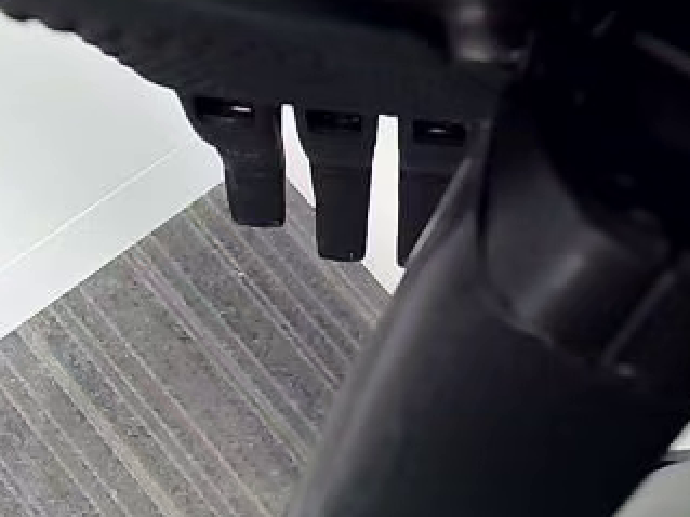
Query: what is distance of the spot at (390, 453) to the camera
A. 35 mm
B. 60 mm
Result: B.
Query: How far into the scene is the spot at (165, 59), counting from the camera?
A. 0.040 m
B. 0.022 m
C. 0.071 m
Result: C.
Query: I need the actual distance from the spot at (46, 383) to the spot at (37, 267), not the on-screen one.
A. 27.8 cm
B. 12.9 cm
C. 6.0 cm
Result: B.
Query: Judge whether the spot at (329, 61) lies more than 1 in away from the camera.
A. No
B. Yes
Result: B.
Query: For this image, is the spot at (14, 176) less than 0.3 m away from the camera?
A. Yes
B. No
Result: B.
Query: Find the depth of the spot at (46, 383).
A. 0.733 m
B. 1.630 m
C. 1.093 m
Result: A.
